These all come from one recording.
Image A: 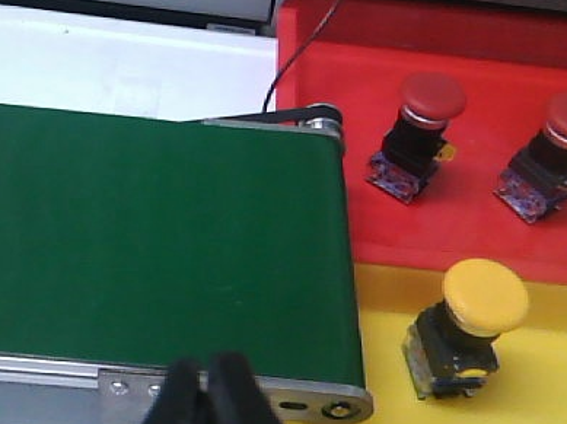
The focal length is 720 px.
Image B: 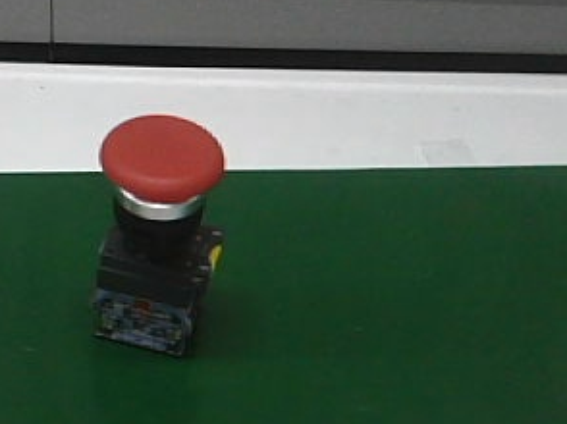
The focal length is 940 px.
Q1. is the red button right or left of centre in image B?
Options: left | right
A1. left

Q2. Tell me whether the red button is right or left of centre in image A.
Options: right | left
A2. right

